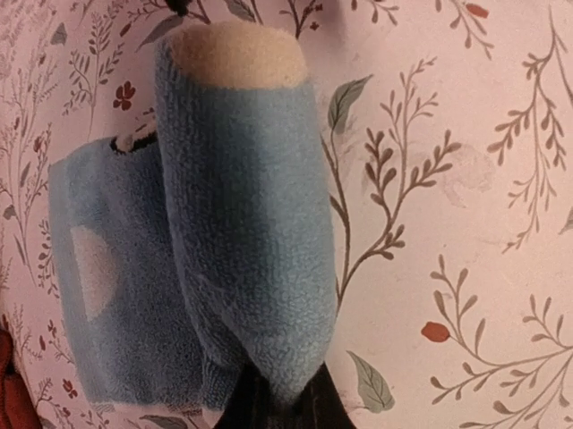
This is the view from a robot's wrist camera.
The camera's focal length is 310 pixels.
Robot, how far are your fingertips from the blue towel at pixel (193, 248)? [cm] Distance is 5.3 centimetres.
